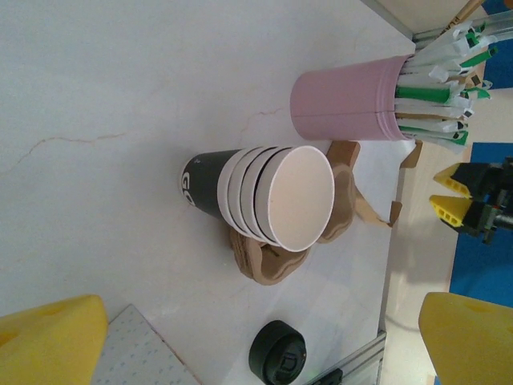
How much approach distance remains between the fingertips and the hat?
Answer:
Hat not found
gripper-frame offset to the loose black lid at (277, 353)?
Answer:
Right: 2.7cm, down: 33.6cm, forward: 24.0cm
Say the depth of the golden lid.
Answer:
Not in the image
